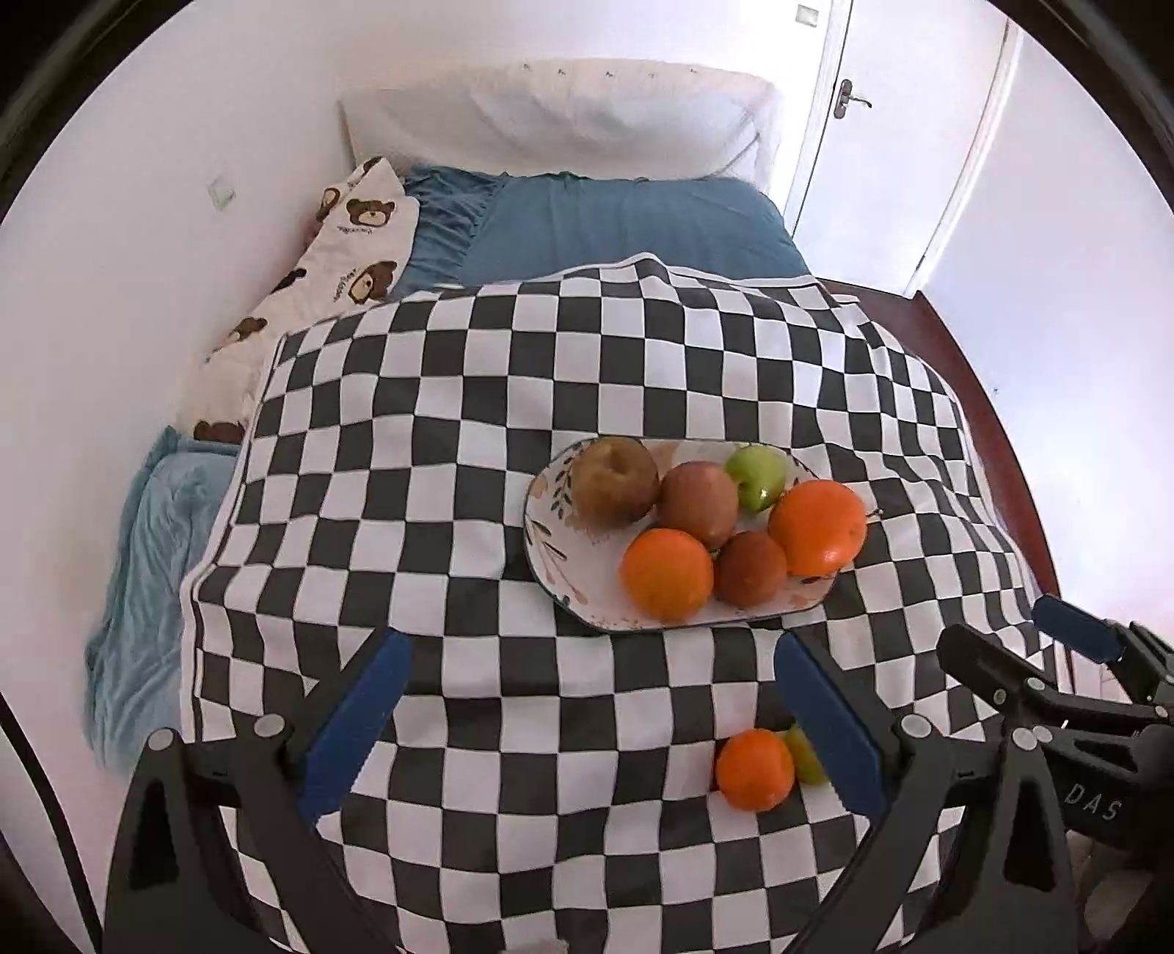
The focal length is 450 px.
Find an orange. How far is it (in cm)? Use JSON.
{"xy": [666, 571], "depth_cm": 28.6}
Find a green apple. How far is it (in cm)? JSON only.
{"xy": [756, 468], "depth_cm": 33.7}
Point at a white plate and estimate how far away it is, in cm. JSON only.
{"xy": [572, 561], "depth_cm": 32.9}
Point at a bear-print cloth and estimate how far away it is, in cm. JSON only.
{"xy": [356, 256], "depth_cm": 95.4}
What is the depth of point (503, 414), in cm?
36.6
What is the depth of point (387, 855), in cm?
20.9
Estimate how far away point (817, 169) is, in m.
1.282
